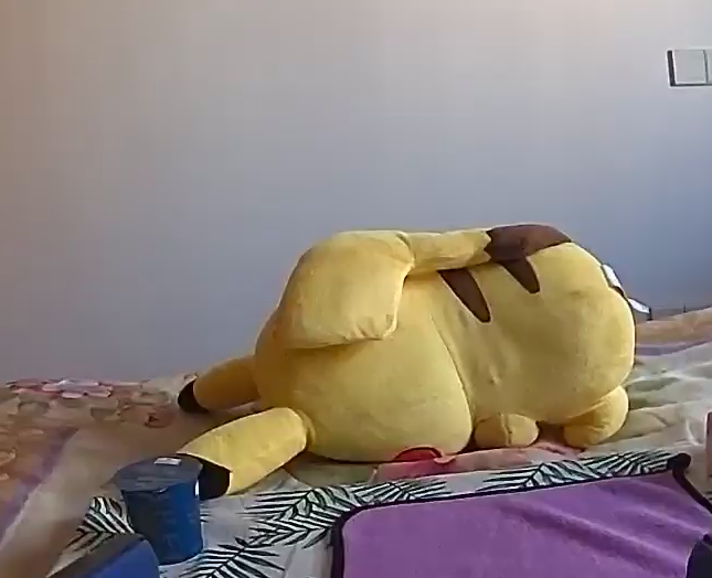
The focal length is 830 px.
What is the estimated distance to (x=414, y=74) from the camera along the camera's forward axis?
1698 millimetres

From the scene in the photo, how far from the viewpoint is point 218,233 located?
5.827 feet

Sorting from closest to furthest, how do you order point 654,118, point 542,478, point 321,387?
point 542,478
point 321,387
point 654,118

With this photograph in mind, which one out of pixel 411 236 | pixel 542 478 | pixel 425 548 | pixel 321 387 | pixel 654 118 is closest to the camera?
pixel 425 548

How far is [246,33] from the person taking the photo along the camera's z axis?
169.1 centimetres

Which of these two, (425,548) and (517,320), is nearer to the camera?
(425,548)

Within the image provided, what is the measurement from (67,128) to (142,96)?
18.8 cm

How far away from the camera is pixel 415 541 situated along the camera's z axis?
554 millimetres

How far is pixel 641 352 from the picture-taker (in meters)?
0.984

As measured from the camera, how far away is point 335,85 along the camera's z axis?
1.709 meters

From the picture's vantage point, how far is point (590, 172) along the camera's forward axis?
67.79 inches

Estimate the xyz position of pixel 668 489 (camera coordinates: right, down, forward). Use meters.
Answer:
(0.235, 0.150, 0.577)

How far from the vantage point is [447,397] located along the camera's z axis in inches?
29.67

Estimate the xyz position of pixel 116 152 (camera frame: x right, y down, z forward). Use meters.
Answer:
(-0.530, -0.304, 1.748)

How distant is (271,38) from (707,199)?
1.019 m

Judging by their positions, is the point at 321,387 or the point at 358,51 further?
the point at 358,51

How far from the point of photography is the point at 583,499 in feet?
1.914

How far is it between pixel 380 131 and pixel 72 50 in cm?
71.4

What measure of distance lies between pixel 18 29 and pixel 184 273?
2.270 ft

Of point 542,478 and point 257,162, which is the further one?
point 257,162

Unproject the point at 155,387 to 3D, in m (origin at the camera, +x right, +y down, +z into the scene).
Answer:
(-0.265, 0.126, 1.052)

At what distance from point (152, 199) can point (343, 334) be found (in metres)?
1.150

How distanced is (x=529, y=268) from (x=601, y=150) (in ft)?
3.390
